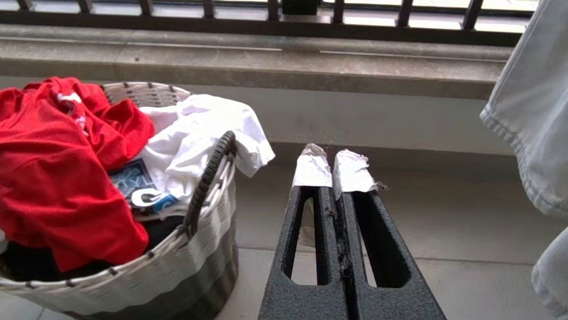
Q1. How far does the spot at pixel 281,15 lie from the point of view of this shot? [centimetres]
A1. 81.8 cm

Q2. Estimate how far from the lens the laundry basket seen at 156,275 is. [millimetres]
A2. 479 mm

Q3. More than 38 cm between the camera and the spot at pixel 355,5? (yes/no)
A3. yes

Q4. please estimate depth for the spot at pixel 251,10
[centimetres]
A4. 83.9 cm

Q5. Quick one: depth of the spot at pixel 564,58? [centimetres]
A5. 38.6 cm

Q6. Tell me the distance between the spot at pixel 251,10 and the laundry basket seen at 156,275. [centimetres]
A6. 57.7 cm

